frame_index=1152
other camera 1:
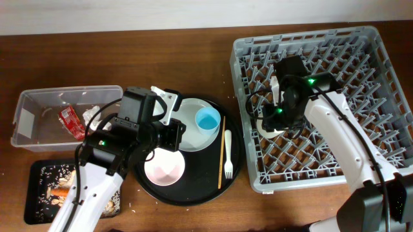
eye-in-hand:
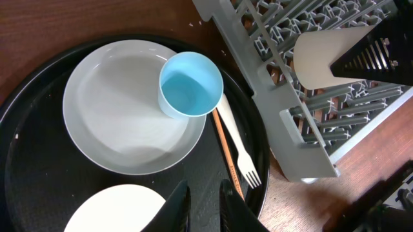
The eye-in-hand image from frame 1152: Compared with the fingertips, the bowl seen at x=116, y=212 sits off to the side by 0.11 metres to the left.
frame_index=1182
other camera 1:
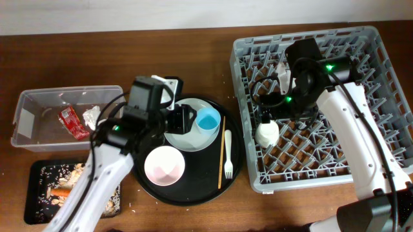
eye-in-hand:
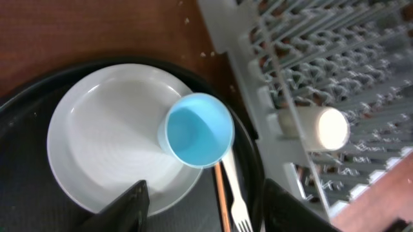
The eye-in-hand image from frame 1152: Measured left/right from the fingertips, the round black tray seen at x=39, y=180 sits 0.20 metres to the left.
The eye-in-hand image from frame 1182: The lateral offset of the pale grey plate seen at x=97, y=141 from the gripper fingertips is 0.13 metres to the left.
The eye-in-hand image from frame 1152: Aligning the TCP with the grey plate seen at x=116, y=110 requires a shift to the left.
